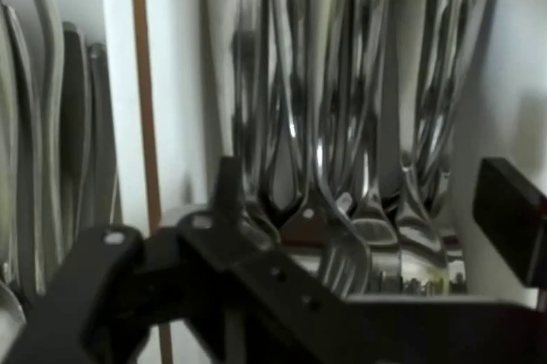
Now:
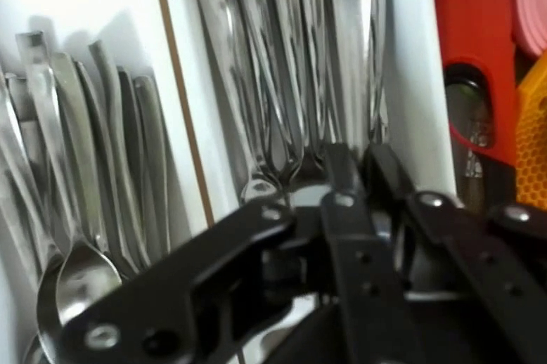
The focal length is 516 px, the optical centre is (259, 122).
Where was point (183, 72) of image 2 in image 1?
[151, 48]
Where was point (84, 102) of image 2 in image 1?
[10, 67]
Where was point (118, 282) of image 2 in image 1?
[18, 331]
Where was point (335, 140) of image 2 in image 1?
[367, 181]
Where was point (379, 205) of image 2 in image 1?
on the gripper
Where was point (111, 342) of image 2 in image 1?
on the gripper
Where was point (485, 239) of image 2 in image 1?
on the gripper
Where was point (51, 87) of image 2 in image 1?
out of view
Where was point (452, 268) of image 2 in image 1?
on the gripper
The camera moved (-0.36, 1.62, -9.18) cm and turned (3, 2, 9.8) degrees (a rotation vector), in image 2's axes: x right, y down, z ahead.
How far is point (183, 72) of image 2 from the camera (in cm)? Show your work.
Match in image 1: (151, 48)
Lens distortion: small
Corrected for the turn = (151, 48) rotated by (-3, -2, -9.8) degrees = (124, 96)
Parallax in x = 124 - 183 = -59 px
Pixels from centre = 124 - 259 = -135 px
Depth = (focal length * move right - pixels from centre * move ahead) / parallax = (516 * (-0.36) - (-135) * (-9.18)) / (-59) = (-185.76 - 1239.3) / (-59) = -1425.06 / (-59) = 24.2 cm
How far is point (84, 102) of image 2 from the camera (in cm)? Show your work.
Match in image 1: (10, 67)
Lens distortion: small
Corrected for the turn = (10, 67) rotated by (-3, -2, -9.8) degrees = (-16, 139)
Parallax in x = -16 - 84 = -100 px
Pixels from centre = -16 - 259 = -275 px
Depth = (focal length * move right - pixels from centre * move ahead) / parallax = (516 * (-0.36) - (-275) * (-9.18)) / (-100) = (-185.76 - 2524.5) / (-100) = -2710.26 / (-100) = 27.1 cm
